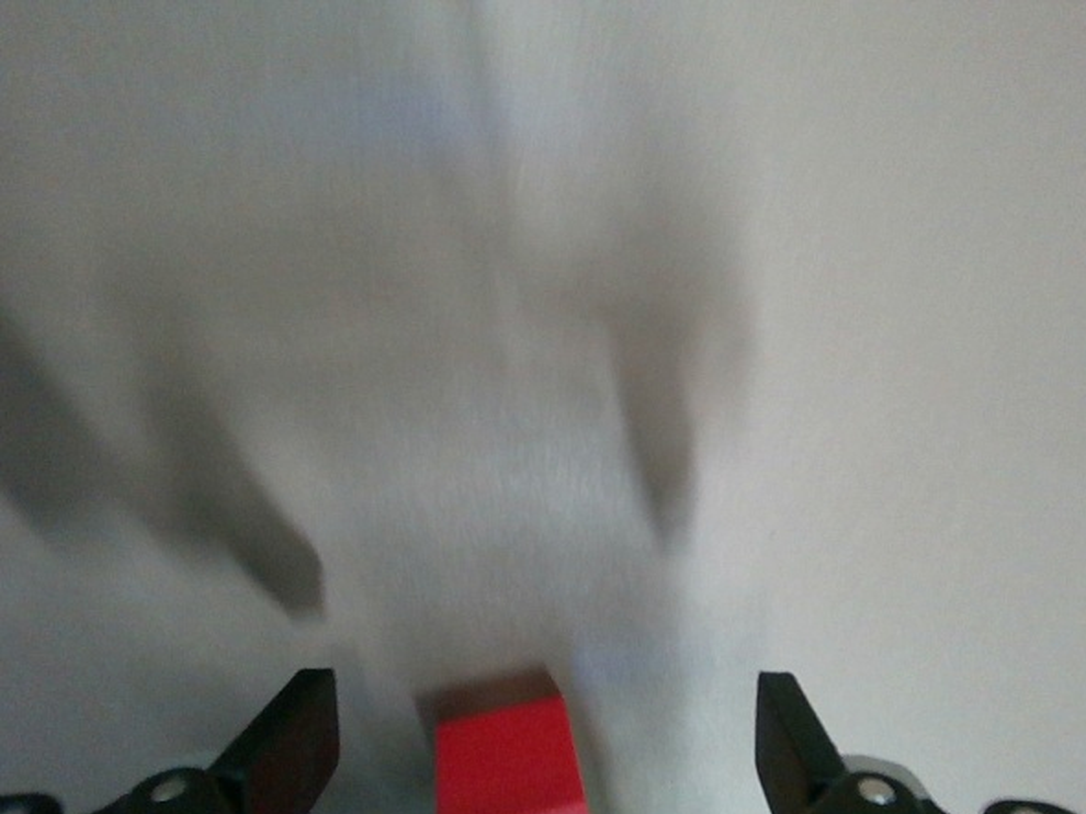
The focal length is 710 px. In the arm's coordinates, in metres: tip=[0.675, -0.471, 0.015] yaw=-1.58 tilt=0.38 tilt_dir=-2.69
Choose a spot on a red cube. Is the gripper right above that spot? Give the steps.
Red cube: pixel (509, 796)
Going straight down, the gripper lands at: (538, 656)
Offset right in the picture ≈ -0.011 m
Offset up in the picture ≈ -0.011 m
Picture right, in the arm's axes = (cos(yaw), sin(yaw)) = (cos(-1.58), sin(-1.58)) = (-0.009, -1.000)
Picture up, in the arm's axes = (-sin(yaw), cos(yaw)) = (1.000, -0.009)
Move = offset right × picture right + offset up × picture up = -0.011 × (-0.009, -1.000) + (-0.011) × (1.000, -0.009) = (-0.011, 0.011) m
Goal = tip + move = (0.675, -0.471) + (-0.011, 0.011) = (0.664, -0.460) m
Distance to move = √((-0.011)² + 0.011²) = 0.016 m
Lined up (within 0.02 m)? 0.016 < 0.02, so yes
